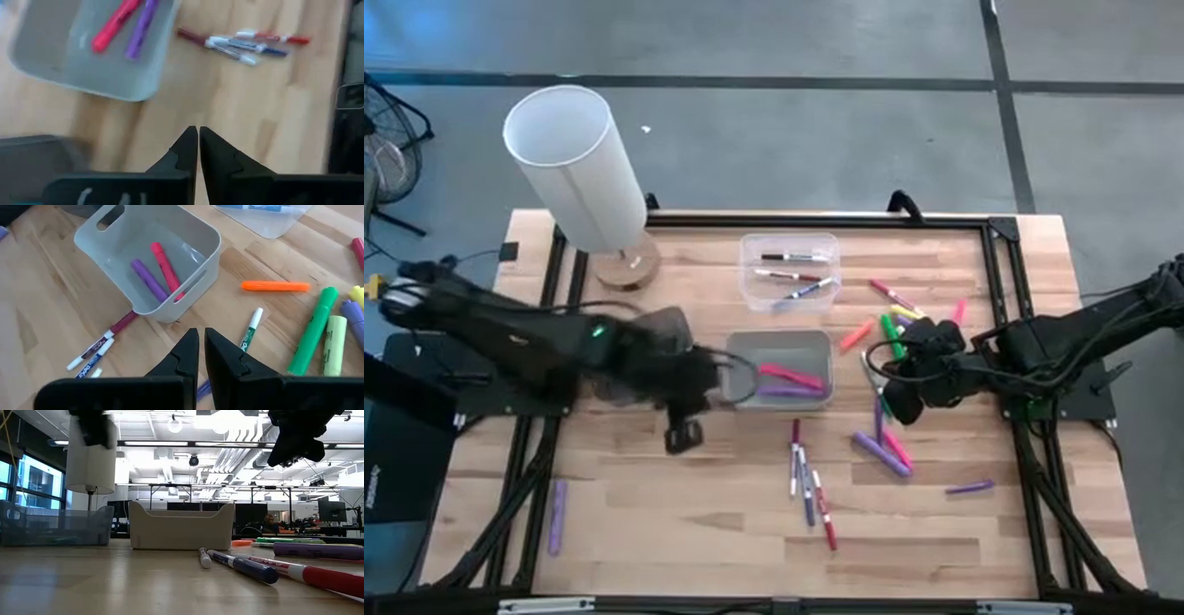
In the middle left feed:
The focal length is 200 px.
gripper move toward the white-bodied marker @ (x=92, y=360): left by 153 millimetres / down by 132 millimetres / forward by 150 millimetres
